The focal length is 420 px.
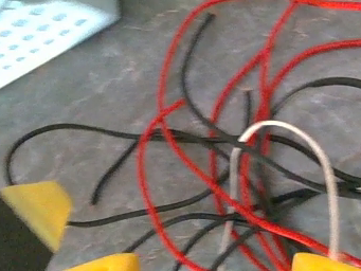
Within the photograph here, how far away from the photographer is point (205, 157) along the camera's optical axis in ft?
0.76

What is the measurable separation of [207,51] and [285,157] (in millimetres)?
75

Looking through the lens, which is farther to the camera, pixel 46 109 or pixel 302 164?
pixel 46 109

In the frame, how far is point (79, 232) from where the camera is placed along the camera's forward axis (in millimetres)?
284

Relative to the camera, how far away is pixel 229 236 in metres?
0.22

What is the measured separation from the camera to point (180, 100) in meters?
0.24

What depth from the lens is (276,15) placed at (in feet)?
0.69

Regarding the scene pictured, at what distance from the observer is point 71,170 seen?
0.29m

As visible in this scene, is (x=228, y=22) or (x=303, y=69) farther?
(x=228, y=22)

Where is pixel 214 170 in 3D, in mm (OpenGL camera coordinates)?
(19, -19, -225)

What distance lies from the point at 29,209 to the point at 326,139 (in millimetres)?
138

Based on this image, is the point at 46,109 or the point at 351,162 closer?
the point at 351,162

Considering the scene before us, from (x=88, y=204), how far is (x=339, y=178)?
164 mm

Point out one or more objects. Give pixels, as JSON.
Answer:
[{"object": "cables", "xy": [327, 131]}]

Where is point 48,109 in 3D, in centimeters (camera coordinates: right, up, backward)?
(-9.4, 1.9, -30.4)

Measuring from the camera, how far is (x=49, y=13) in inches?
9.12

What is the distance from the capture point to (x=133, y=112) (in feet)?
0.85

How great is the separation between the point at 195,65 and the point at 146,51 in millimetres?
37
